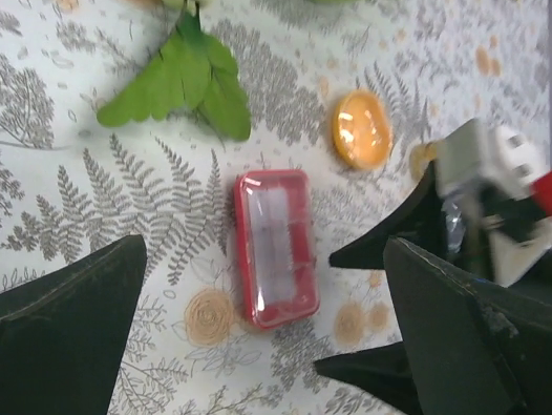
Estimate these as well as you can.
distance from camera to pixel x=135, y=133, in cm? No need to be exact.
Pixel x=135, y=133 is at a depth of 27 cm.
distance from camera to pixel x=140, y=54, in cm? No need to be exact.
Pixel x=140, y=54 is at a depth of 27 cm.
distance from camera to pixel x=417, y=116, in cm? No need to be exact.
Pixel x=417, y=116 is at a depth of 47 cm.
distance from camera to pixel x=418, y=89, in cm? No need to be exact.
Pixel x=418, y=89 is at a depth of 47 cm.
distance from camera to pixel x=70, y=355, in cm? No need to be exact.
Pixel x=70, y=355 is at a depth of 10 cm.
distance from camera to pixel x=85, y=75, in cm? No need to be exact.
Pixel x=85, y=75 is at a depth of 25 cm.
